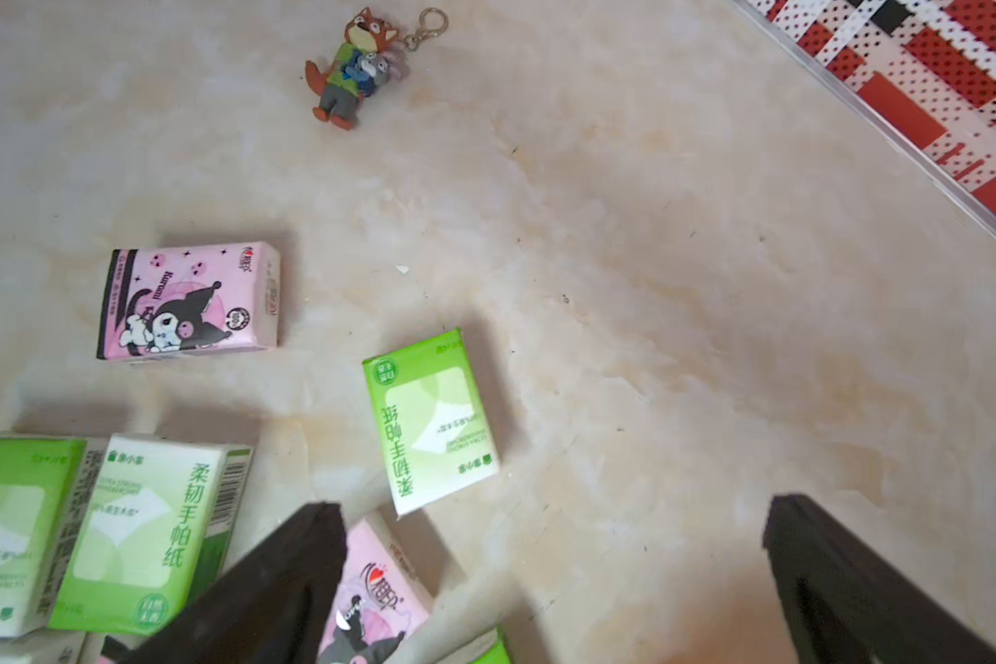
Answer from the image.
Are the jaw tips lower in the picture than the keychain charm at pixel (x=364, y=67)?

yes

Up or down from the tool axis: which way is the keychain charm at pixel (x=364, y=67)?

up

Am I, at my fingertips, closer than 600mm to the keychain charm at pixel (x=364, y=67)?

yes

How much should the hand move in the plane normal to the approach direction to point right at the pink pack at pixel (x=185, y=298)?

18.6cm left, 2.7cm down

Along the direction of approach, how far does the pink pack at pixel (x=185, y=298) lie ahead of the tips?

about 14.1cm

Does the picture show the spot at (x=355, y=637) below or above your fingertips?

below

